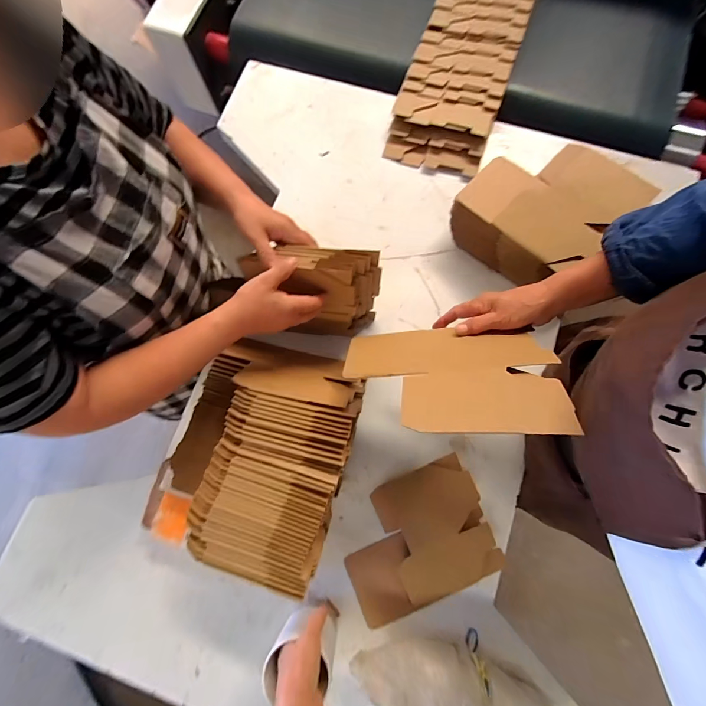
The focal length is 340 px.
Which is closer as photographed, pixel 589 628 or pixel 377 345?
pixel 377 345

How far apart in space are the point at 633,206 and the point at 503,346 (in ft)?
1.218

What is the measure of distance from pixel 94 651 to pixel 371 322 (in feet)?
2.313

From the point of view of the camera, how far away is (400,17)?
937 millimetres

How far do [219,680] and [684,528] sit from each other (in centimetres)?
66.7

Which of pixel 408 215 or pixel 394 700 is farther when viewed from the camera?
pixel 408 215

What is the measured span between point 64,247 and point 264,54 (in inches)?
30.79

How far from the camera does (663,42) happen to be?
78.5 cm

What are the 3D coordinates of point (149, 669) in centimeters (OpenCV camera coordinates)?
(-32.5, 50.5, 55.0)

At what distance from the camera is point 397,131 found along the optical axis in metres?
0.736

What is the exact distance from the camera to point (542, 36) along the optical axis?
2.722 feet

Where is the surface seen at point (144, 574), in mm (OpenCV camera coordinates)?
(-353, 375, 583)

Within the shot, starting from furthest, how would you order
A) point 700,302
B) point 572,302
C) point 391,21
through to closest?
point 391,21, point 572,302, point 700,302

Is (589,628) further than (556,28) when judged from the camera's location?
Yes

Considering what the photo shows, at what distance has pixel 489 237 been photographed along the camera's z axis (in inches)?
24.15

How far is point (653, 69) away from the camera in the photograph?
32.74 inches

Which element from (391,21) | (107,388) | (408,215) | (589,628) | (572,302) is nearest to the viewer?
(107,388)

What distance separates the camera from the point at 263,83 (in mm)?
790

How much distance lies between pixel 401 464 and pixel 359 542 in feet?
0.482

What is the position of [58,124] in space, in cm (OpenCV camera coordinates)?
(-29.3, -22.7, 34.2)

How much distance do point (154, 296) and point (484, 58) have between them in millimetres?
844

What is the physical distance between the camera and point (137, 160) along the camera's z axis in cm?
39.8

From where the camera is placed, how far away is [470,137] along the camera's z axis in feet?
2.331
